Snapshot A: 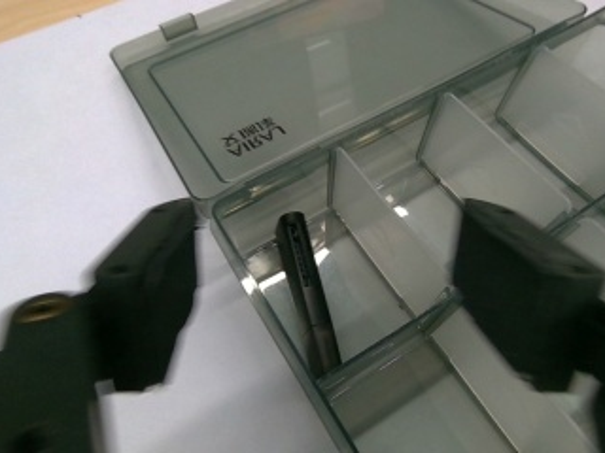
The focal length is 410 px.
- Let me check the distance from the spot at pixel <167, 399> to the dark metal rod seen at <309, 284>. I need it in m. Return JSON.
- {"answer_m": 0.064}
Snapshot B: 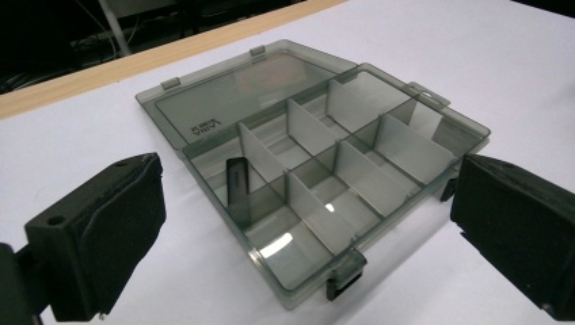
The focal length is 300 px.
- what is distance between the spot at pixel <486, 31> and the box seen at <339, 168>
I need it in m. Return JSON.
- {"answer_m": 0.357}
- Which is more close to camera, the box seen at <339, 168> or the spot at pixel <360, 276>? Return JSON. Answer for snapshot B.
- {"answer": "spot at pixel <360, 276>"}
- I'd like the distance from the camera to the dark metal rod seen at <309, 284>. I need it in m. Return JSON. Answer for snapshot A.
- {"answer_m": 0.149}
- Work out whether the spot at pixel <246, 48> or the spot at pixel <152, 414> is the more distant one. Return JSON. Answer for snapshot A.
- {"answer": "spot at pixel <246, 48>"}
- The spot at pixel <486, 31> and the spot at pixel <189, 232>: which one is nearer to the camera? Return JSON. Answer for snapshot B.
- {"answer": "spot at pixel <189, 232>"}
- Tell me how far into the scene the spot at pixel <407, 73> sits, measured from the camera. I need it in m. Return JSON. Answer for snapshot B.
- {"answer_m": 0.345}
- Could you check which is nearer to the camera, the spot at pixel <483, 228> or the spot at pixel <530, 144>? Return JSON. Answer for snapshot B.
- {"answer": "spot at pixel <483, 228>"}
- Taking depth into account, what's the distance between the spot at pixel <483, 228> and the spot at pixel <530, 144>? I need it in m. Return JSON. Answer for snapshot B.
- {"answer_m": 0.257}
